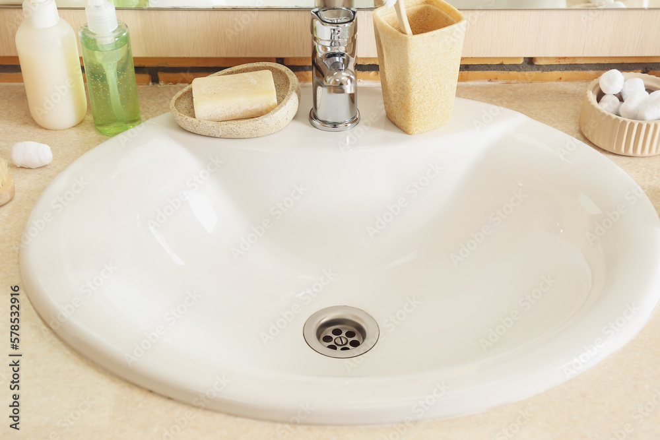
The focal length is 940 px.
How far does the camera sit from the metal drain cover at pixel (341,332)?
880 millimeters
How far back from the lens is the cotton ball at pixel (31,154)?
892 millimeters
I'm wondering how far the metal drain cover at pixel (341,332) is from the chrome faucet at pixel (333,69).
246 millimeters
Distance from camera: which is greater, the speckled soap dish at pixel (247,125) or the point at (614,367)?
the speckled soap dish at pixel (247,125)
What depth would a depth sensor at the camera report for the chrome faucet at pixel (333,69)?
879 millimeters
